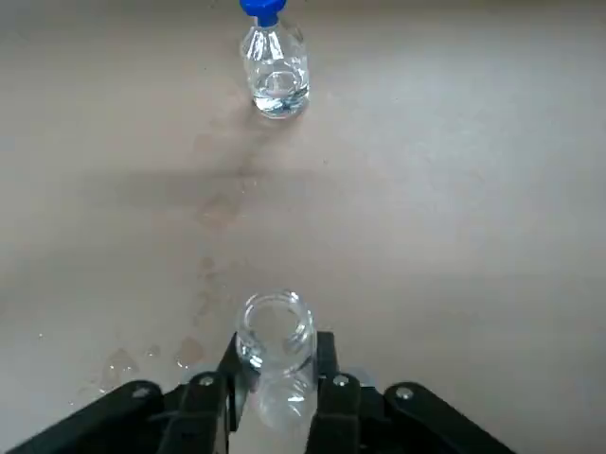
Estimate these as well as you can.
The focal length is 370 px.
(1) Depth of the spot at pixel (x=98, y=312) from the viewer? Answer in millimeters. Leave out the unit.
Solution: 293
(2) Please estimate how far the spot at pixel (x=187, y=51) lies from the vial near (x=276, y=355). Answer in millimeters. Leave out the unit.
Solution: 395
(3) What distance is the vial near (x=276, y=355) from the camera at? Answer in millimeters. Leave out the unit.
Solution: 131
(4) Estimate the distance from the camera to the spot at pixel (x=406, y=289). Answer in millimeters. Leave out the unit.
Solution: 277
(5) Find the depth of the spot at pixel (x=187, y=51). Answer in millimeters. Leave out the unit.
Solution: 413
(6) how far away is the spot at pixel (x=64, y=93) from the camera in this shot
Answer in millimeters. Leave out the unit.
Solution: 404
